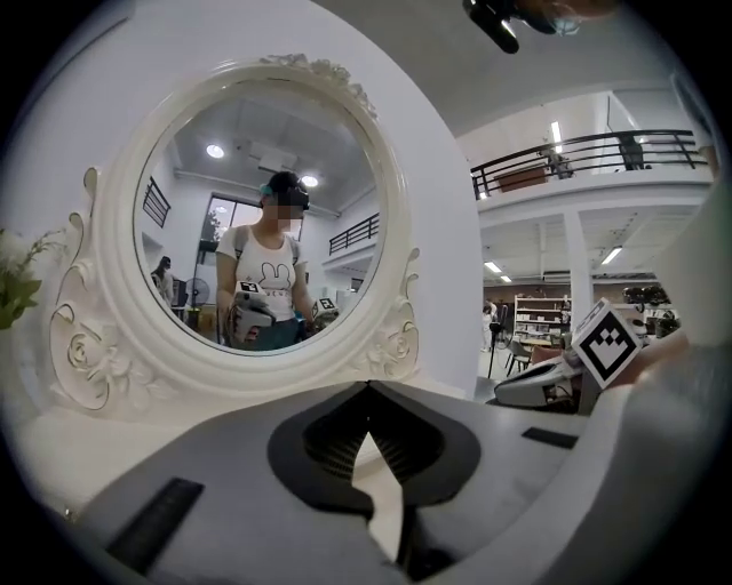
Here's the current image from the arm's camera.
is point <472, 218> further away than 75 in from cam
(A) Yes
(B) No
B
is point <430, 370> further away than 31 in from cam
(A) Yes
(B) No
B
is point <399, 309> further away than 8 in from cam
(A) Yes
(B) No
A
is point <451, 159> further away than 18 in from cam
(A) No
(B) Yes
B
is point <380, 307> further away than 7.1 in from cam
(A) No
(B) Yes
B
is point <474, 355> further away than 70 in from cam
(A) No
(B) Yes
A
